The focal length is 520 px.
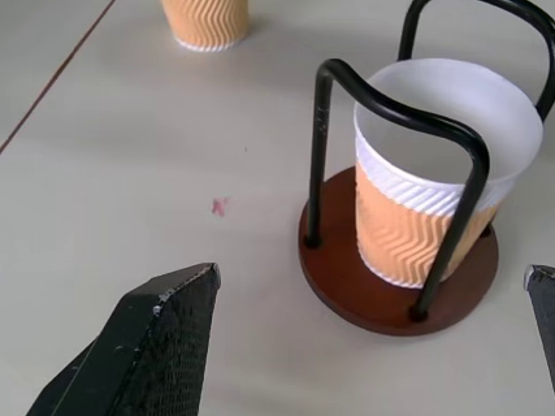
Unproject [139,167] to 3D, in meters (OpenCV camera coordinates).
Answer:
(-0.078, -0.023, 0.302)

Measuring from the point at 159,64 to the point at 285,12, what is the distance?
0.10m

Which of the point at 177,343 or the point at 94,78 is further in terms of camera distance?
the point at 94,78

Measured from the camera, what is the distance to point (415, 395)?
21.9 cm

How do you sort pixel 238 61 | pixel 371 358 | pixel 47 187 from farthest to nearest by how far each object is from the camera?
1. pixel 238 61
2. pixel 47 187
3. pixel 371 358

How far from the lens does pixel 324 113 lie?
7.63 inches

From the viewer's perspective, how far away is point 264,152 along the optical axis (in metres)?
0.31

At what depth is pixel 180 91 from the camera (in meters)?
0.34

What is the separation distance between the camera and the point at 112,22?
1.246 ft

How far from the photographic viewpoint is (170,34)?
0.37m

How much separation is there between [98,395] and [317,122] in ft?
0.50

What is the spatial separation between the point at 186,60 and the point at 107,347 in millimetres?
313

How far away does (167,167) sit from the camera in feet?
0.99

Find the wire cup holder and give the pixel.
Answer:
(400,287)

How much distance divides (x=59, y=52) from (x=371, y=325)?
275mm

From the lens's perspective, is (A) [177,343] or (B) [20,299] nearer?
(A) [177,343]

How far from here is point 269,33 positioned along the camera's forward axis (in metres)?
0.37

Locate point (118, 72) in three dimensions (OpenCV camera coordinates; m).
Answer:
(-0.103, -0.088, 0.350)
